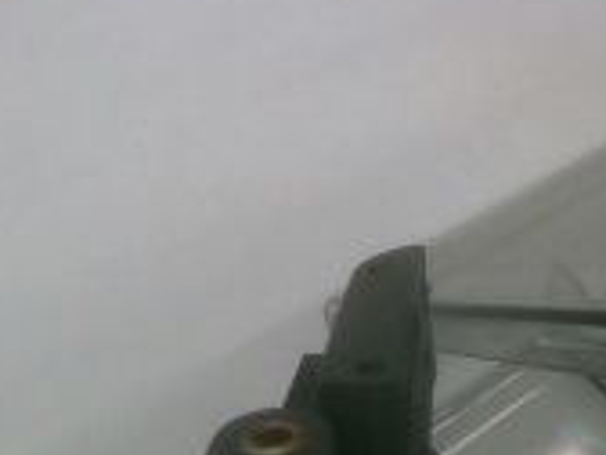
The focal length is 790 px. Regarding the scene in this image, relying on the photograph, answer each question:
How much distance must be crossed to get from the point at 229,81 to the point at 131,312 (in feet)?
0.32

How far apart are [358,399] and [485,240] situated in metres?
0.15

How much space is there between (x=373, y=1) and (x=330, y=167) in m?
0.09

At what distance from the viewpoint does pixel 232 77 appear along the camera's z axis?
280 millimetres

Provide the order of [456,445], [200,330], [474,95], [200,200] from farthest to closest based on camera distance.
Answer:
[474,95], [200,200], [200,330], [456,445]

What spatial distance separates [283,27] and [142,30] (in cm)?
5.0

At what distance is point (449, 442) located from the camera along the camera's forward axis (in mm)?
179

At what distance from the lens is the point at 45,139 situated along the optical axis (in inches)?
10.32

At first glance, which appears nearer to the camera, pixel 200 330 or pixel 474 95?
pixel 200 330

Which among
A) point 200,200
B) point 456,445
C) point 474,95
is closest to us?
point 456,445

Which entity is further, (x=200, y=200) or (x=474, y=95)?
(x=474, y=95)

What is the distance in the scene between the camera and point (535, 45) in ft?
0.94

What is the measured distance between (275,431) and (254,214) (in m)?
0.16

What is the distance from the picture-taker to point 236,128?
261mm

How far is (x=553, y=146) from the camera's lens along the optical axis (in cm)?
24.7

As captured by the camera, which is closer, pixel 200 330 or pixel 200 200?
pixel 200 330

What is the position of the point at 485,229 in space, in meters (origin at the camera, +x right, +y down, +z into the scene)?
(0.053, 0.000, 0.223)

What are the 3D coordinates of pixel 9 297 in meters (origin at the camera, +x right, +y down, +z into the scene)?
(-0.074, 0.019, 0.220)

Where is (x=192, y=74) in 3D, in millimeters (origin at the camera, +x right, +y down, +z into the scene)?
(-36, -52, 282)

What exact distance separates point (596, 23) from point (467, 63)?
0.06 meters

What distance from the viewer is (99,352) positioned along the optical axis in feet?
0.68

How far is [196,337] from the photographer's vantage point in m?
0.21

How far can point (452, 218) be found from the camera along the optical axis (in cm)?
22.9
